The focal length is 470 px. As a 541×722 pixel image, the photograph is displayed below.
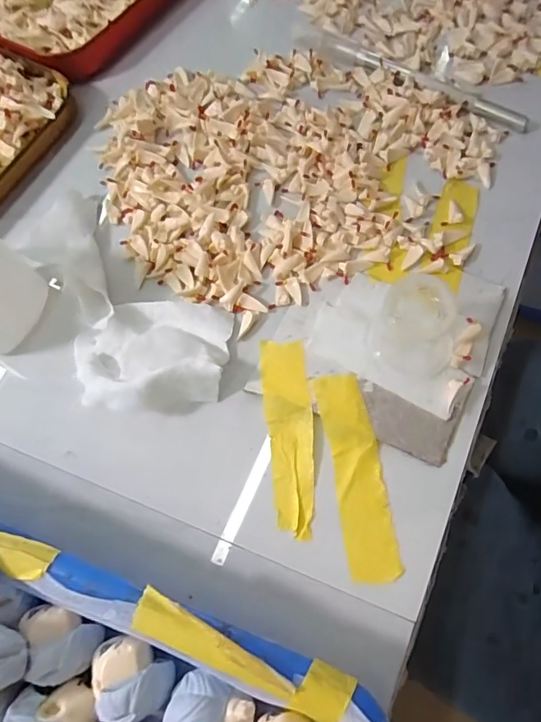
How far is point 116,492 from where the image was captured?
0.205 metres

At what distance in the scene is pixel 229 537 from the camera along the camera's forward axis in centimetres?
19.0

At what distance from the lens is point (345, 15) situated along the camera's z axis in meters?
0.282

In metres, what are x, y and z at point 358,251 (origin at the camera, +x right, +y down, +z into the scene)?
(0.044, -0.052, 0.223)

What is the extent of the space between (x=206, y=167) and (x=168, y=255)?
57 mm

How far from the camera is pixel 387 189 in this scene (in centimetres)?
23.8

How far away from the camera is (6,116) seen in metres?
0.263

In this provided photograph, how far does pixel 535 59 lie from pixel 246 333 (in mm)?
230

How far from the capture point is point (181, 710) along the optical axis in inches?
5.95

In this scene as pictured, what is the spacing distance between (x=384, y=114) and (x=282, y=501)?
8.21 inches

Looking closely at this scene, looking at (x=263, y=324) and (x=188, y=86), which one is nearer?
(x=263, y=324)

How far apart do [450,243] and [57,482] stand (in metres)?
0.206

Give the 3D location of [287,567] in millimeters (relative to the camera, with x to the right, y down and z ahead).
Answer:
(8, 81, 183)

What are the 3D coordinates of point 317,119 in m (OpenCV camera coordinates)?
(0.027, -0.128, 0.253)

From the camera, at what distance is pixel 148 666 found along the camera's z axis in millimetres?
163

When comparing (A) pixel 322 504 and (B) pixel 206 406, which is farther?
(B) pixel 206 406

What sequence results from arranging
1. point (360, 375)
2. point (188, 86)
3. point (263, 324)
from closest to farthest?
point (360, 375) → point (263, 324) → point (188, 86)

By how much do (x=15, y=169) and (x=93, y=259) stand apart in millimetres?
69

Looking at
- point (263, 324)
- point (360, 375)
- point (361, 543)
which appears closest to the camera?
point (361, 543)

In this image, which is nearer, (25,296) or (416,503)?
(416,503)

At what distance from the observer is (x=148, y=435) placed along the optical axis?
21.1cm

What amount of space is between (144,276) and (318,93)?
14.2 centimetres

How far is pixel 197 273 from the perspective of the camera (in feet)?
0.759
